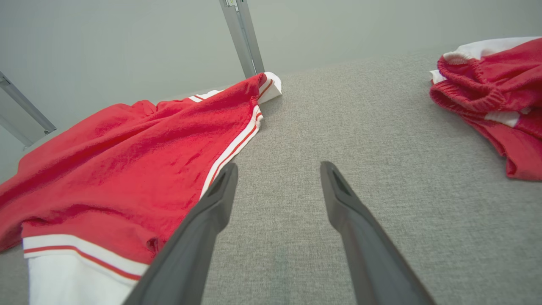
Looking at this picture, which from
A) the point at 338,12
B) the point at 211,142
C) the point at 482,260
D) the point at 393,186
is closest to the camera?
the point at 482,260

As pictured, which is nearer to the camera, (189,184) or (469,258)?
(469,258)

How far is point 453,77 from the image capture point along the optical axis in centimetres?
17.9

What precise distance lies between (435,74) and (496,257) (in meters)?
0.202

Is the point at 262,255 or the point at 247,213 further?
the point at 247,213

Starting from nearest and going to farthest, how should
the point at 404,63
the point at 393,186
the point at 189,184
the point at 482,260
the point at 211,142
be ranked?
the point at 482,260 → the point at 393,186 → the point at 189,184 → the point at 211,142 → the point at 404,63

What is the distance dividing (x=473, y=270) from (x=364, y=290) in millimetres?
108

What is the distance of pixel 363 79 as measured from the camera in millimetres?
294

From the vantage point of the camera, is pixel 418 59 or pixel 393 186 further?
pixel 418 59

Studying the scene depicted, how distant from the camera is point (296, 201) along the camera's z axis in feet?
0.560

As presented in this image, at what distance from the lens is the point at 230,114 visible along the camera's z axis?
0.829ft

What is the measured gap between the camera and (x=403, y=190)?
0.157 metres

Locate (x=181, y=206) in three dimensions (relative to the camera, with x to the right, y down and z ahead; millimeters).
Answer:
(-80, 49, 188)

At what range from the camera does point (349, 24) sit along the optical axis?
605 mm

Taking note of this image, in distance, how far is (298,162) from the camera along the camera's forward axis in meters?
0.198

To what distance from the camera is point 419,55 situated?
0.322 metres

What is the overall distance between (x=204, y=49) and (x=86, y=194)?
1.971 ft

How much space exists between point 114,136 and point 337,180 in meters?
0.281

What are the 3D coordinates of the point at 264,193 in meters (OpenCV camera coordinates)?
(-0.005, 0.037, 0.183)

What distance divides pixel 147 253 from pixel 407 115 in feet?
0.874

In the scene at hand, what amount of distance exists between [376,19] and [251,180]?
2.147 ft

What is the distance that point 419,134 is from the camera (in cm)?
19.1

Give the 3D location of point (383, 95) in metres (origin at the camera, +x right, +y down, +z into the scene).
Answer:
(0.137, -0.067, 0.249)
